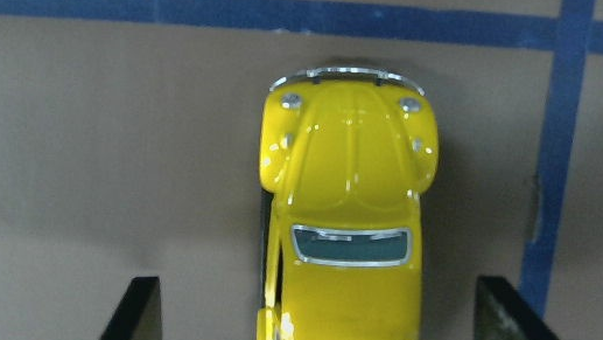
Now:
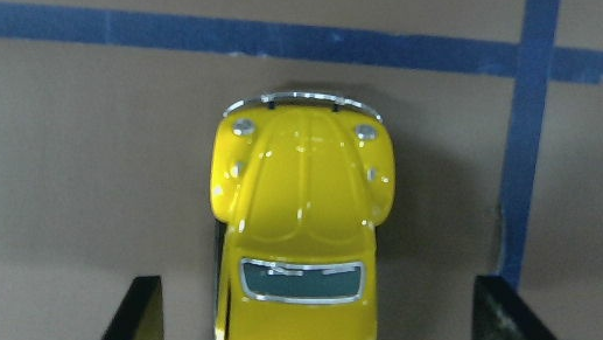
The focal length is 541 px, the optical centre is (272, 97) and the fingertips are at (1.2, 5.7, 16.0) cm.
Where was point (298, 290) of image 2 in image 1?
[347, 254]
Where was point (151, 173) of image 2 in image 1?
[199, 146]
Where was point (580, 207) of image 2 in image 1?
out of view
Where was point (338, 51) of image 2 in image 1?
[380, 28]
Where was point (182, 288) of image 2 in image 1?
[230, 256]
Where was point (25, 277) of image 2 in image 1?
[79, 246]
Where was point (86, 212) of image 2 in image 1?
[138, 184]
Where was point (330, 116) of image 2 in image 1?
[374, 90]
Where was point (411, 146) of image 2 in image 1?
[450, 119]
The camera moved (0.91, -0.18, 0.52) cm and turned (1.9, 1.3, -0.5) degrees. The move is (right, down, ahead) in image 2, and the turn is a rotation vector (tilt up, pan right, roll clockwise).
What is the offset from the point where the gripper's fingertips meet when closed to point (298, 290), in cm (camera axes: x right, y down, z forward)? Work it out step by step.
In image 1: (347, 254)
Lens distortion: small
Corrected for the turn = (347, 254) rotated by (-1.9, -1.3, 0.5) degrees = (334, 274)
Shift in x = 334 - 298 = 36 px
Pixels from centre = 334 - 272 = 62 px
Depth = (focal length · move right - pixels from centre · move ahead) / shift = (541 · 0.91 - 62 · 0.52) / 36 = (492.31 - 32.24) / 36 = 460.07 / 36 = 12.8 cm
Right of the camera = (x - centre x) · depth / focal length = (298 - 272) · 12.8 / 541 = 0.6 cm
Down from the camera = (y - centre y) · depth / focal length = (290 - 97) · 12.8 / 541 = 4.6 cm
From the fingertips = (right, down, depth) - fingertips = (0.6, 4.6, 12.8) - (1.2, 5.7, 16.0) = (-0.6, -1.1, -3.2) cm
If I closed now, would that point be between the fingertips? maybe
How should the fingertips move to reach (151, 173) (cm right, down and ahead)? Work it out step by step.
In image 1: (199, 146)
Lens distortion: small
Corrected for the turn = (199, 146) rotated by (-1.9, -1.3, 0.5) degrees = (186, 164)
Shift in x = 186 - 151 = 35 px
Pixels from centre = 186 - 272 = -86 px
Depth = (focal length · move right - pixels from centre · move ahead) / shift = (541 · 0.91 - (-86) · 0.52) / 35 = (492.31 - (-44.72)) / 35 = 537.03 / 35 = 15.3 cm
Right of the camera = (x - centre x) · depth / focal length = (151 - 272) · 15.3 / 541 = -3.4 cm
Down from the camera = (y - centre y) · depth / focal length = (173 - 97) · 15.3 / 541 = 2.1 cm
From the fingertips = (right, down, depth) - fingertips = (-3.4, 2.1, 15.3) - (1.2, 5.7, 16.0) = (-4.6, -3.6, -0.7) cm
If I closed now, would that point be between the fingertips? no
